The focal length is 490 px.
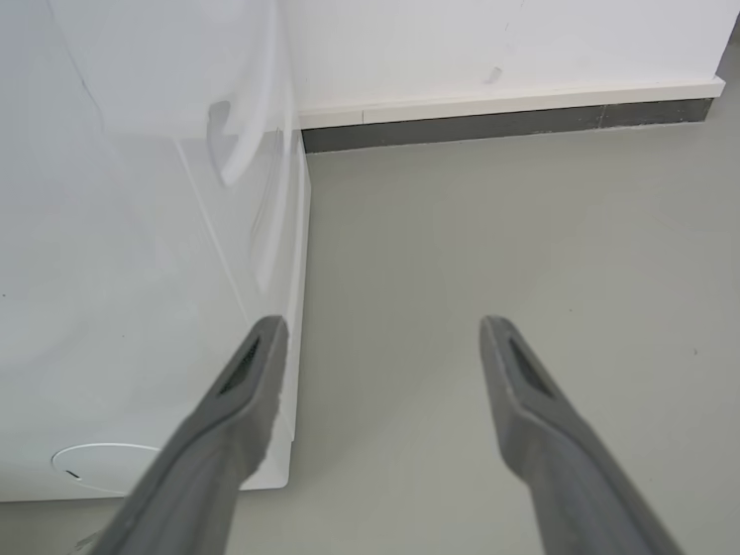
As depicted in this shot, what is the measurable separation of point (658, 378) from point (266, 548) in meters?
0.427

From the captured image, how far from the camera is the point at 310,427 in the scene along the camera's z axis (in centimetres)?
50.2

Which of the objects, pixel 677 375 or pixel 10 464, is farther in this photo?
pixel 677 375

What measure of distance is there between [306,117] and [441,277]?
0.368 m

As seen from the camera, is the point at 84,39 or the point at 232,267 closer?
the point at 84,39

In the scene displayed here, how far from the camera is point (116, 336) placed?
0.261 metres

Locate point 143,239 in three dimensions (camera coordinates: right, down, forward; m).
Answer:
(-0.098, -0.017, 0.215)

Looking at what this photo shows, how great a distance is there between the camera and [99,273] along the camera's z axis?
22.7cm

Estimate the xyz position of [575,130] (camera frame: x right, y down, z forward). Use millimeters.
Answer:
(349, -251, 842)

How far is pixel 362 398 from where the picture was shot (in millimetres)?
521

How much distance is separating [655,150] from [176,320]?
812 mm

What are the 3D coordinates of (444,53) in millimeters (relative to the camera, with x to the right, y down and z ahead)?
(112, -339, 755)

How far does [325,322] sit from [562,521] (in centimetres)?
53.4

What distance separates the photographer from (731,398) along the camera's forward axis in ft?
1.591

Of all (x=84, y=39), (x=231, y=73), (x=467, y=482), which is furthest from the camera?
(x=467, y=482)

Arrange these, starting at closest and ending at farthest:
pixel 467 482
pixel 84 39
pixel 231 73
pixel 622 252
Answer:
pixel 84 39
pixel 231 73
pixel 467 482
pixel 622 252

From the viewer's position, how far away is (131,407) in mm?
316

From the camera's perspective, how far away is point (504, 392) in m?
0.094

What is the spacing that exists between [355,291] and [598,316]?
0.970 feet

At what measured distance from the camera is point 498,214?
2.344 feet

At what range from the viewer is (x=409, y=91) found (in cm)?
79.7

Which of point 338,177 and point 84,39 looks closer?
point 84,39

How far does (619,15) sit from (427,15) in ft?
0.923
